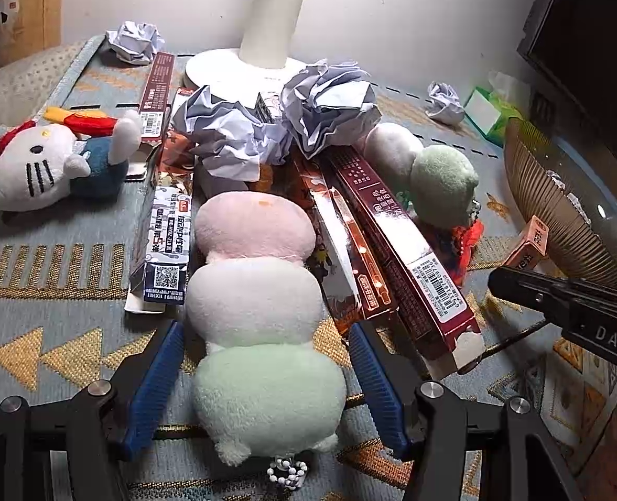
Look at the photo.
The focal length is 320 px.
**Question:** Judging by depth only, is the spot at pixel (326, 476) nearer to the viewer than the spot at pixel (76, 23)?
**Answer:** yes

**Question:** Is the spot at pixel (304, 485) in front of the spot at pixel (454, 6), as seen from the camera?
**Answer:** yes

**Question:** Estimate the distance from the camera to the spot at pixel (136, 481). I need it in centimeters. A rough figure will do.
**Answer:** 8 centimetres

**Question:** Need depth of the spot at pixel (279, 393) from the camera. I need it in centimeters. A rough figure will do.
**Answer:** 9 centimetres

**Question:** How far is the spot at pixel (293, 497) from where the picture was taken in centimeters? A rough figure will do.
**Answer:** 9 centimetres

